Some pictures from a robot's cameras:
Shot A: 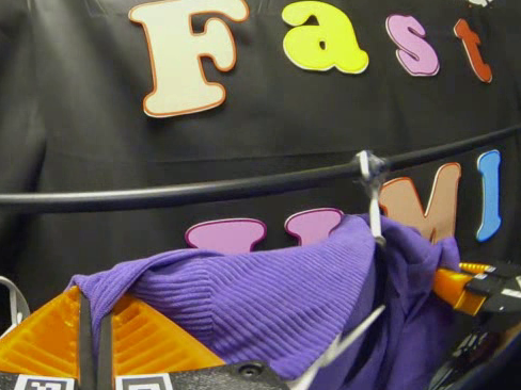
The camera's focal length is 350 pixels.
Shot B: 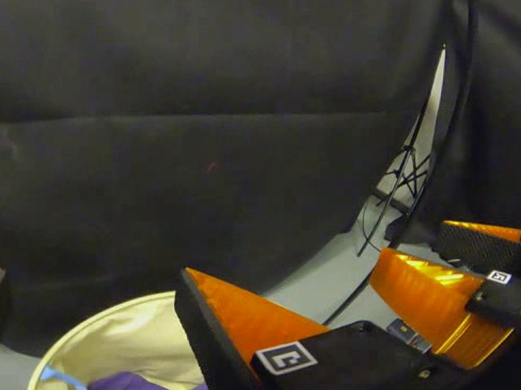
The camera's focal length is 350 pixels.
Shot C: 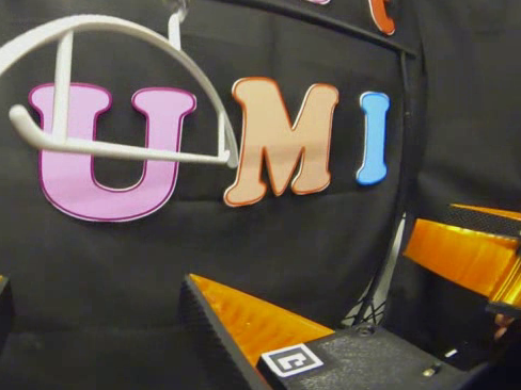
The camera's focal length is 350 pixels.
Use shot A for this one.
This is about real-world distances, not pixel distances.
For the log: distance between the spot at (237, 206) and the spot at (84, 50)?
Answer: ~52 cm
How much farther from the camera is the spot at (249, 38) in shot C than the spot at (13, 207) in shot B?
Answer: 29 cm
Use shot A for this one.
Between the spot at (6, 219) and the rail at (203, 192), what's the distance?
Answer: ~39 cm
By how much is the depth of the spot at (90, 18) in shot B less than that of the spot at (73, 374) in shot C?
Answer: 27 cm
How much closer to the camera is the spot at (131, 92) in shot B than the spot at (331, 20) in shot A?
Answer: 37 cm
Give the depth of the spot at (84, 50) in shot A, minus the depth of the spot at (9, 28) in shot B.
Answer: 34 cm
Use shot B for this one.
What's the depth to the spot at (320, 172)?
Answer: ~77 cm
